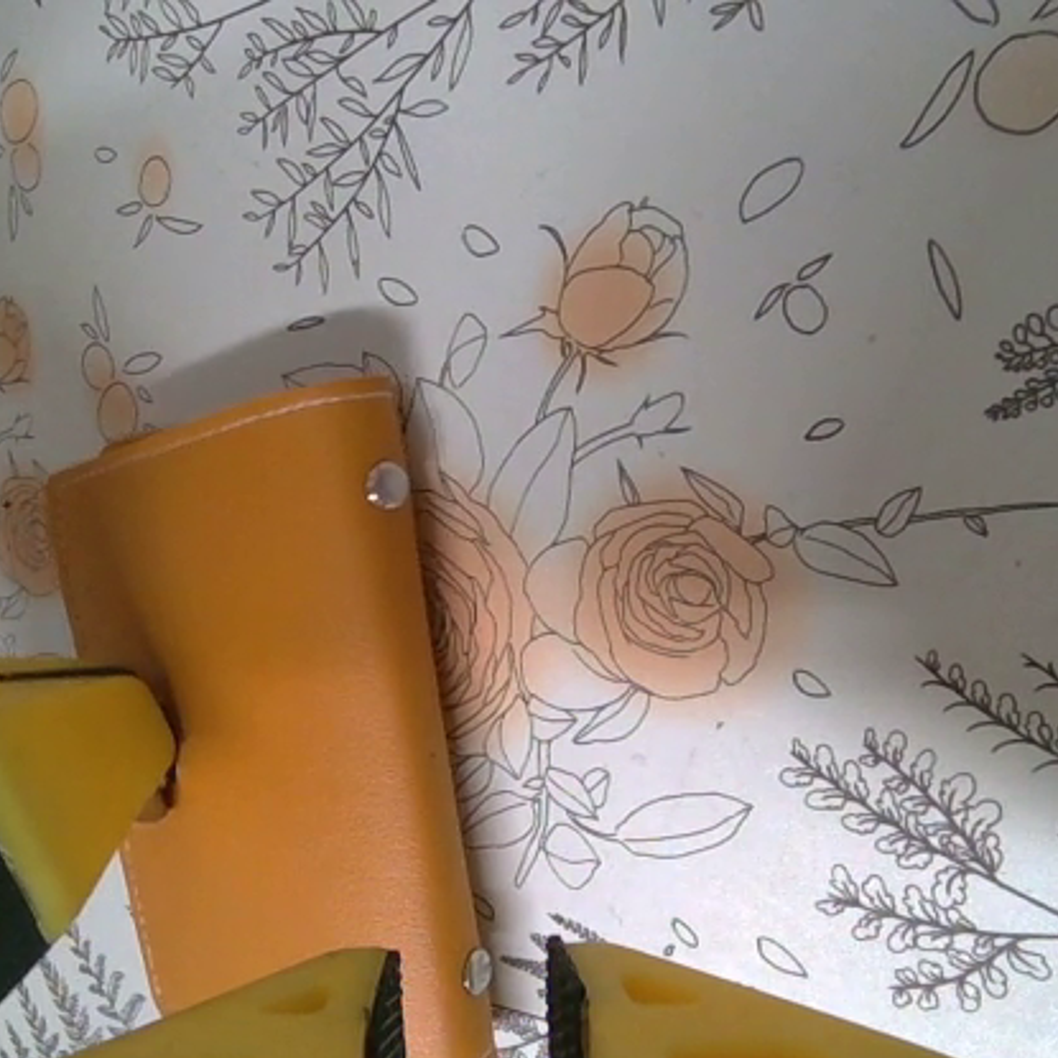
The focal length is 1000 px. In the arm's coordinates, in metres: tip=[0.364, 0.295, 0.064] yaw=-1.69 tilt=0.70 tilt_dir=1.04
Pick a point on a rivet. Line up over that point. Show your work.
Rivet: pixel (386, 483)
Going straight down, the gripper lands at: (697, 826)
Gap right in the picture ≈ -0.043 m
Gap up in the picture ≈ 0.044 m
Picture right, in the arm's axes = (cos(yaw), sin(yaw)) = (cos(-1.69), sin(-1.69)) = (-0.119, -0.993)
Picture up, in the arm's axes = (-sin(yaw), cos(yaw)) = (0.993, -0.119)
Move = gap right × picture right + gap up × picture up = -0.043 × (-0.119, -0.993) + 0.044 × (0.993, -0.119) = (0.049, 0.037) m
Goal = tip + move = (0.364, 0.295) + (0.049, 0.037) = (0.413, 0.332) m
Distance to move = √(0.049² + 0.037²) = 0.061 m
Lined up before moving (within 0.02 m)? 0.061 ≥ 0.02, so no
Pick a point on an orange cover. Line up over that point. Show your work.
Orange cover: pixel (233, 567)
Going straight down, the gripper lands at: (697, 826)
Gap right in the picture ≈ -0.064 m
Gap up in the picture ≈ 0.032 m
Picture right, in the arm's axes = (cos(yaw), sin(yaw)) = (cos(-1.69), sin(-1.69)) = (-0.119, -0.993)
Picture up, in the arm's axes = (-sin(yaw), cos(yaw)) = (0.993, -0.119)
Move = gap right × picture right + gap up × picture up = -0.064 × (-0.119, -0.993) + 0.032 × (0.993, -0.119) = (0.039, 0.060) m
Goal = tip + move = (0.364, 0.295) + (0.039, 0.060) = (0.403, 0.355) m
Distance to move = √(0.039² + 0.060²) = 0.072 m
Lined up before moving (within 0.02 m)? 0.072 ≥ 0.02, so no
